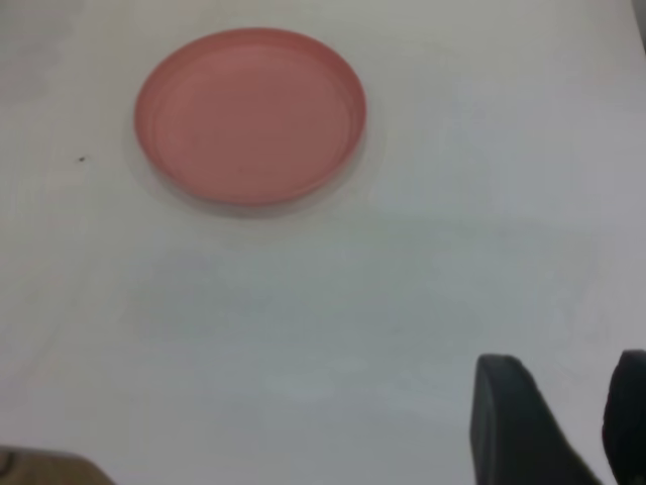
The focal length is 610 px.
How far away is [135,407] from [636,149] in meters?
0.464

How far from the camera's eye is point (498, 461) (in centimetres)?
9.0

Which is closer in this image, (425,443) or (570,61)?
(425,443)

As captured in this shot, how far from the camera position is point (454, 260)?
1.588 feet

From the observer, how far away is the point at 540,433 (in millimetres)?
95

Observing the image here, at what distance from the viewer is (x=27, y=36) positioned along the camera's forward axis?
0.621 m

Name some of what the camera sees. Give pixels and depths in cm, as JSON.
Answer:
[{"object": "pink plate", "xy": [251, 114], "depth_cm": 55.9}]

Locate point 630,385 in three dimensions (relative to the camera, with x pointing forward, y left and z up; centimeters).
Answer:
(11.8, -6.0, -2.6)

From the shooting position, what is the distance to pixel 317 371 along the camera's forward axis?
437mm

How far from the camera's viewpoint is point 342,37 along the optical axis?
619 mm

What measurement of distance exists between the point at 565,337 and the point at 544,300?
0.032 metres

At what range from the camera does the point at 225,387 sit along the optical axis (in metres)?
0.430

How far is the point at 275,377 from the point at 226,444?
0.180 feet

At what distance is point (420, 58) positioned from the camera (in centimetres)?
60.3

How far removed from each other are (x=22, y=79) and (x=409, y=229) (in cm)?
39.4

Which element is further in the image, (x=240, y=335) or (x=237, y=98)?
(x=237, y=98)

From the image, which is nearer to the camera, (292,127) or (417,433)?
(417,433)

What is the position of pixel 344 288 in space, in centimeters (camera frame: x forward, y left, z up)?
(47.1, -2.1, -3.1)
